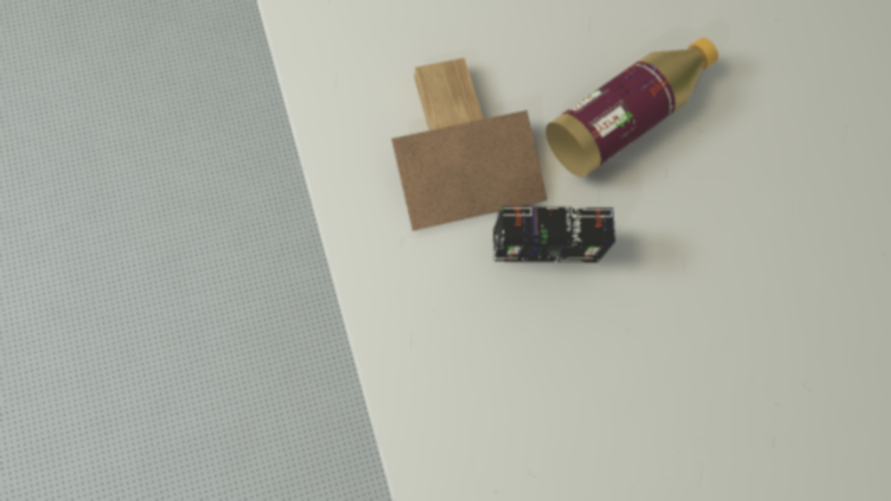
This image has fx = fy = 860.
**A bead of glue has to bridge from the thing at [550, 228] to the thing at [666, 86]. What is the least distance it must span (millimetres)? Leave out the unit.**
47

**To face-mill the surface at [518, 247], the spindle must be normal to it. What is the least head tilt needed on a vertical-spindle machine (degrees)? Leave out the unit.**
89

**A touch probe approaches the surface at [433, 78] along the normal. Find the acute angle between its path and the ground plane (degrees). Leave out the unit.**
90

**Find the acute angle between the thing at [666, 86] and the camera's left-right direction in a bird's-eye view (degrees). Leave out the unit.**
38

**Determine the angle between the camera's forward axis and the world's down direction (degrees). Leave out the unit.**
18

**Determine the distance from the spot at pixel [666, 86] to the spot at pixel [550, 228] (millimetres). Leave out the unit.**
194

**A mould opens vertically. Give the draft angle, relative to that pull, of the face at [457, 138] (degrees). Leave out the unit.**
72

